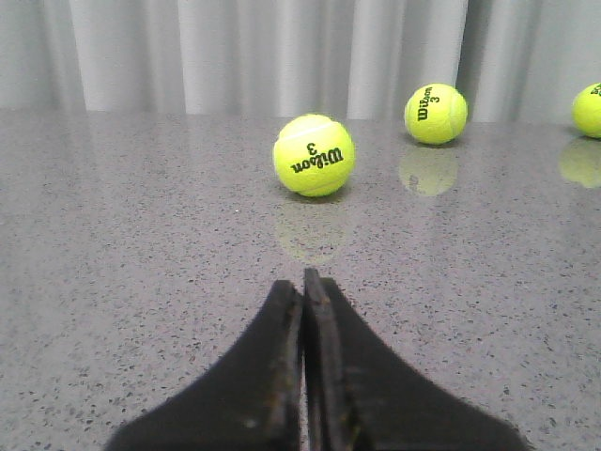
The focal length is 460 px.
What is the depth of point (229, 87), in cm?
66.8
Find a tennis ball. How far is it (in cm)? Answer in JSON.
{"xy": [314, 155], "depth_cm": 36.0}
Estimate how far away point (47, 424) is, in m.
0.185
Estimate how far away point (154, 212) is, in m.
0.364
